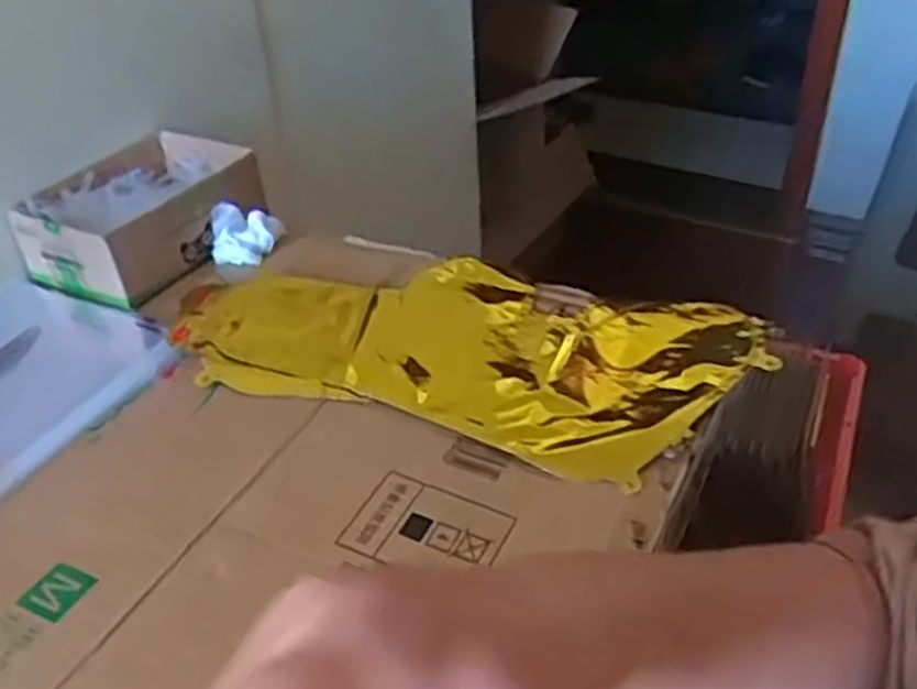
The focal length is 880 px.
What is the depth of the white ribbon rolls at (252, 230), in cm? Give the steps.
Endpoints: (210, 229), (284, 229)
Physical size ≈ 6.6 cm
Size in pixels = 284 − 210 = 74 px
Distance from the camera = focal length × physical size / size in pixels = 880 × 6.6 / 74 = 78.5 cm
